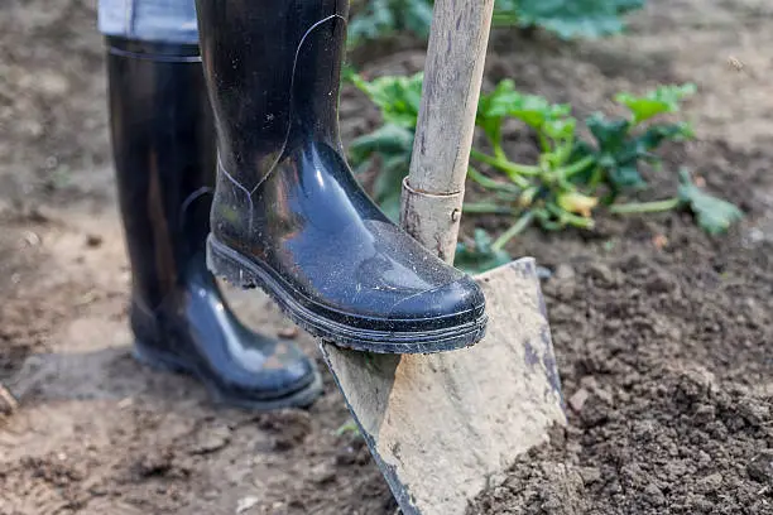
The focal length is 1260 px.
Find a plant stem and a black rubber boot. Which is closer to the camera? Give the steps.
Plant stem: at (646, 207), depth ≈ 152.9 cm
Black rubber boot: at (181, 232), depth ≈ 130.6 cm
Compare the depths: 130.6 < 152.9
Closer to the camera: black rubber boot
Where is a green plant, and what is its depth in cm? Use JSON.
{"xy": [553, 169], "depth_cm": 150.0}
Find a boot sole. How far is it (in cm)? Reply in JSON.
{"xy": [329, 327], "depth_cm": 105.0}
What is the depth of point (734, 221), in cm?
151.9
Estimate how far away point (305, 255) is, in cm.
106.9
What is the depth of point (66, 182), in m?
1.797
